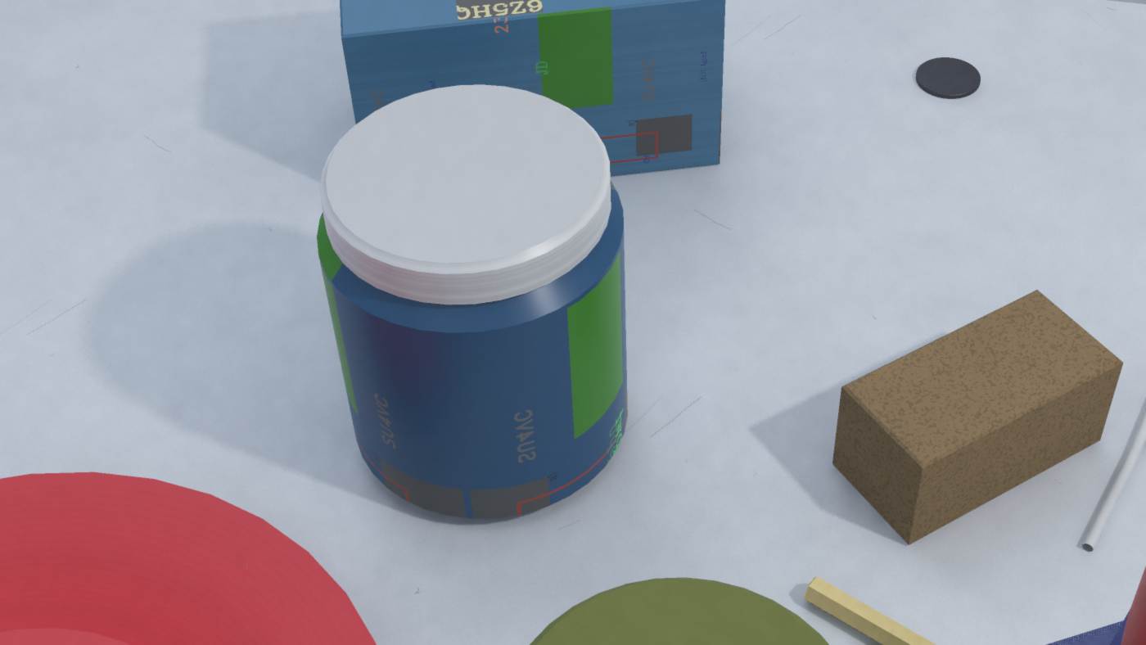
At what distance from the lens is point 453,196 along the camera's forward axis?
43.0 centimetres

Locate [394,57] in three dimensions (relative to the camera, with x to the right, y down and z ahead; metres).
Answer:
(-0.061, -0.090, 0.546)

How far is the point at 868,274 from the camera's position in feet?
1.818

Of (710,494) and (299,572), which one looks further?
(710,494)

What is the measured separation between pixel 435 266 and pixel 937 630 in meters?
0.175

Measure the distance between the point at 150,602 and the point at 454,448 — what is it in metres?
0.098

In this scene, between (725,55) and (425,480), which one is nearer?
(425,480)

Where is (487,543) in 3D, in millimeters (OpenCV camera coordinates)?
(-26, 66, 479)

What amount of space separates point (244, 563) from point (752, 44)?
31.3 centimetres

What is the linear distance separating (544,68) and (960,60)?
0.596 feet

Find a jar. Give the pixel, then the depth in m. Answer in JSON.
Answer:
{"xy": [477, 298], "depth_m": 0.418}

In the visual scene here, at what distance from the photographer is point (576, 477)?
0.480m

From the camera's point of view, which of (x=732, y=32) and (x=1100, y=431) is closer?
(x=1100, y=431)

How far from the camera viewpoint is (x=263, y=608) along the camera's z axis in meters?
0.450

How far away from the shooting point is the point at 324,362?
0.534 m

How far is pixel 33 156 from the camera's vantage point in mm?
618

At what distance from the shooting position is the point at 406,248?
41.6 cm

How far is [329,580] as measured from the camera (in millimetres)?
451
